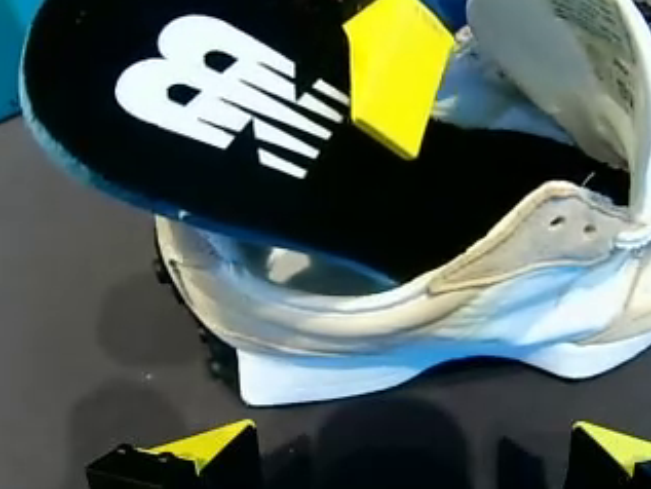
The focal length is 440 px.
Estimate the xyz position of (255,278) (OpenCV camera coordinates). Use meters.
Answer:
(-0.020, 0.010, 0.125)

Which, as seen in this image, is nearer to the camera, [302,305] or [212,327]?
[302,305]

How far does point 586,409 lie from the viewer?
166mm

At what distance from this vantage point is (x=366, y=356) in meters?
0.155

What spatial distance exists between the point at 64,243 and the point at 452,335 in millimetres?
261

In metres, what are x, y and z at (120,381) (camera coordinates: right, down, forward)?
(-0.113, 0.069, 0.206)

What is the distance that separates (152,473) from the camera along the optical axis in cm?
6.8

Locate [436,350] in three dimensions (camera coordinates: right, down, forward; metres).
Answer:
(0.039, 0.038, 0.149)

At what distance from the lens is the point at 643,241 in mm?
109

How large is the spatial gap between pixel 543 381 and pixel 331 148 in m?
0.157

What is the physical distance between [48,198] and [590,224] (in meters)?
0.351

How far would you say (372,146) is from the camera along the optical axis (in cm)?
9.9

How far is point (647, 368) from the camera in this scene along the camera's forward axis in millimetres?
170

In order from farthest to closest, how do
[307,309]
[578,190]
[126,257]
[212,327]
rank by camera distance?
[126,257]
[212,327]
[307,309]
[578,190]

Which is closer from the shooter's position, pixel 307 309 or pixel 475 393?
pixel 307 309

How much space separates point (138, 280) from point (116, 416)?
0.257 feet

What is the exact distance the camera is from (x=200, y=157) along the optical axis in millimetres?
71

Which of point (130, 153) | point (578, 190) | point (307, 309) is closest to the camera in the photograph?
point (130, 153)

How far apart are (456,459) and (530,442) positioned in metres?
0.035

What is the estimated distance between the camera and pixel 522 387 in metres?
0.178

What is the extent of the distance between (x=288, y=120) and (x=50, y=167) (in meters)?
0.327

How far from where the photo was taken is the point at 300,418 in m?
0.186

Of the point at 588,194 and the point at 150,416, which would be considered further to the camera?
the point at 150,416
